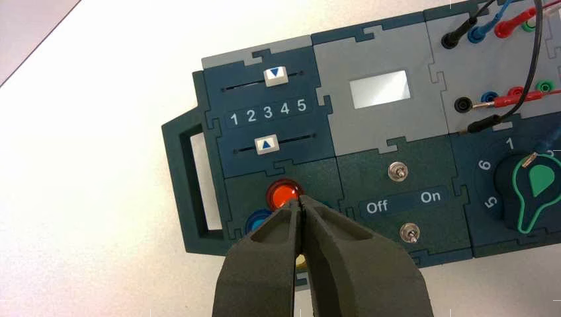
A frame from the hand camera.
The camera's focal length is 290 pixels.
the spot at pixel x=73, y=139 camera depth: 13.7 inches
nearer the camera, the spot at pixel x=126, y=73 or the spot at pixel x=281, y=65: the spot at pixel x=281, y=65
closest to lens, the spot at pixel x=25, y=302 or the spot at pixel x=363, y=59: the spot at pixel x=363, y=59
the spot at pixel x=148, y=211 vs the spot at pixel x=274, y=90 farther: the spot at pixel x=148, y=211
